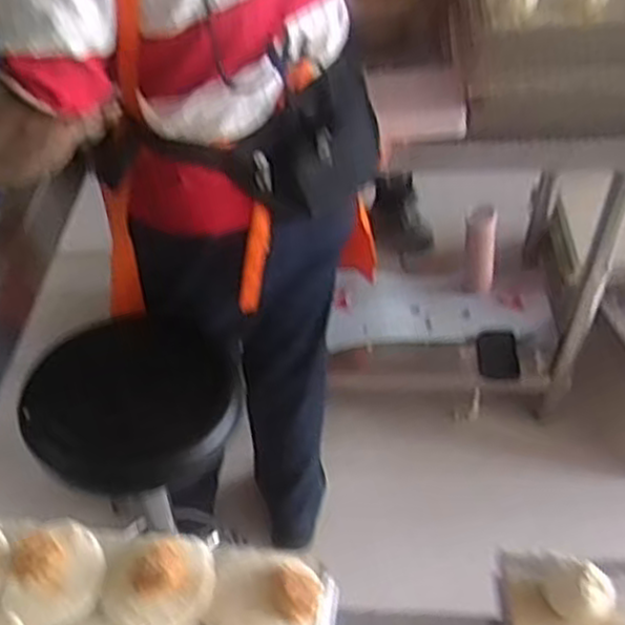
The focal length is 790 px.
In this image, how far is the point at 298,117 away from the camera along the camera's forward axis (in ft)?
3.19

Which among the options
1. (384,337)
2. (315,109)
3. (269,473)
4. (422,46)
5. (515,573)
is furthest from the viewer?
(384,337)

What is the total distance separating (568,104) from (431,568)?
0.99m

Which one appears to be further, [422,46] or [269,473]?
[422,46]

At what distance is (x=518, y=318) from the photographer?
6.335ft

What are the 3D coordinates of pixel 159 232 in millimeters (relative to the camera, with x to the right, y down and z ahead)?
(-204, -101, 1046)

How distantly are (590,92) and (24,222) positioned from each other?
0.85 meters

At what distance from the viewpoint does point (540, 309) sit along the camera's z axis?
1987 millimetres

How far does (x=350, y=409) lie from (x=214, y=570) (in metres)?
1.18

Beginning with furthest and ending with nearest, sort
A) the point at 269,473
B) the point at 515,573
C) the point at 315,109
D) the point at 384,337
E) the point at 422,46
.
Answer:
1. the point at 384,337
2. the point at 422,46
3. the point at 269,473
4. the point at 315,109
5. the point at 515,573

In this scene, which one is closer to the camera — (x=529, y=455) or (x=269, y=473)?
(x=269, y=473)

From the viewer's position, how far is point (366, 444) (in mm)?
1812

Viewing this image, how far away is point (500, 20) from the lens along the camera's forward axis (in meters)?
1.28

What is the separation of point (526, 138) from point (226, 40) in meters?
0.69

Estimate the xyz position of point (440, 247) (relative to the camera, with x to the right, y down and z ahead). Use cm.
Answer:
(36.2, -17.3, 238.9)

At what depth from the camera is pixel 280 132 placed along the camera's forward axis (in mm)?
968

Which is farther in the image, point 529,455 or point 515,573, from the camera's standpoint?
point 529,455

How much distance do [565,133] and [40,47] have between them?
0.88 m

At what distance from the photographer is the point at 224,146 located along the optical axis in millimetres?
957

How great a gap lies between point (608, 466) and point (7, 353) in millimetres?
1319

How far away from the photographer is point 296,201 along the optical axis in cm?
101.4

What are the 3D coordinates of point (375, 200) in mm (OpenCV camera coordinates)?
(174, -311, 2403)

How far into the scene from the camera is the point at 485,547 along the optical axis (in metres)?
1.73
